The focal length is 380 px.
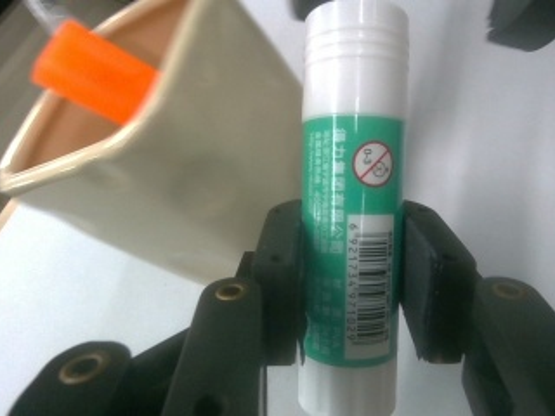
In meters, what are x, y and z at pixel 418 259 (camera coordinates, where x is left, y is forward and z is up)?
(-0.029, 0.076, -0.011)

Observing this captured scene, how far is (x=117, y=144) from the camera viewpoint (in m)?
0.095

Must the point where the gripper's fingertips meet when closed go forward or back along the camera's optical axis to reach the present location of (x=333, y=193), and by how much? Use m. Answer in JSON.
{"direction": "back", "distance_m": 0.031}

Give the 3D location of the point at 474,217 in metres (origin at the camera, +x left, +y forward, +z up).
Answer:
(-0.082, 0.149, -0.004)

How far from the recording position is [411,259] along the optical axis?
3.12 inches

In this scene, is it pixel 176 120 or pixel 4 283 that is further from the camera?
pixel 4 283

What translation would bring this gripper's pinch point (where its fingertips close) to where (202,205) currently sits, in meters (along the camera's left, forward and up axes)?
(0.042, 0.002, 0.008)

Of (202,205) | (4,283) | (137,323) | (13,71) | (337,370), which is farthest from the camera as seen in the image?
(13,71)

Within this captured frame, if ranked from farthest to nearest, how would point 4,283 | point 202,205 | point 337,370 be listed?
point 4,283 → point 202,205 → point 337,370

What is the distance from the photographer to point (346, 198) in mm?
80

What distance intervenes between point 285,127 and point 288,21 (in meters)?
0.208

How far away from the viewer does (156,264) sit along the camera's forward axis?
0.537 feet

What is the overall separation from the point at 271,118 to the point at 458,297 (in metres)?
0.090

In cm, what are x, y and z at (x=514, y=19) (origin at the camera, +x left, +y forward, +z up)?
(-5.3, 7.9, 4.2)

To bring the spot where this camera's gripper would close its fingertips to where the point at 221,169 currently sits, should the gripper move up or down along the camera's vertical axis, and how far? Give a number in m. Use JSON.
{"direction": "up", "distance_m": 0.019}

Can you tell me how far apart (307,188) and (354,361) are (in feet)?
0.129

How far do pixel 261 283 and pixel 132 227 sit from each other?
75 millimetres

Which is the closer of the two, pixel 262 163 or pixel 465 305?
pixel 465 305

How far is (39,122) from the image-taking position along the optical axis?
144mm

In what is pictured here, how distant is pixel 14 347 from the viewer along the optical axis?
0.282 metres

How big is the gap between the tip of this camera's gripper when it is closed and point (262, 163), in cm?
3.7

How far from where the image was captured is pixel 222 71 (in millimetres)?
116

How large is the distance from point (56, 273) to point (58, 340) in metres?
0.062

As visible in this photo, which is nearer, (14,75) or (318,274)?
(318,274)

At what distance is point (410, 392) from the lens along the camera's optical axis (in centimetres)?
13.2

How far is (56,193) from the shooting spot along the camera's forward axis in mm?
116

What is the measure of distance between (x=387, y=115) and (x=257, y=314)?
5.0 cm
